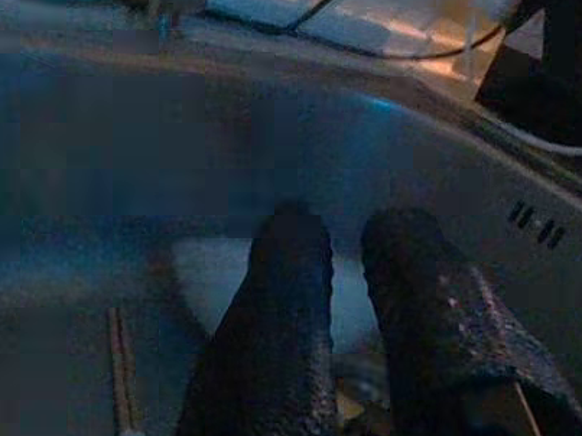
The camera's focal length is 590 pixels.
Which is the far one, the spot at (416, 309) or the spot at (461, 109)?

The spot at (461, 109) is deeper.

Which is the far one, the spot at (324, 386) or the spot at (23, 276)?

The spot at (23, 276) is deeper.

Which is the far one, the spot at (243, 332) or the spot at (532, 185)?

The spot at (532, 185) is deeper.

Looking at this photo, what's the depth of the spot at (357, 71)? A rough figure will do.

It's about 54 centimetres away.

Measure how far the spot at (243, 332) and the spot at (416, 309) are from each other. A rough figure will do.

Roughly 2 centimetres.

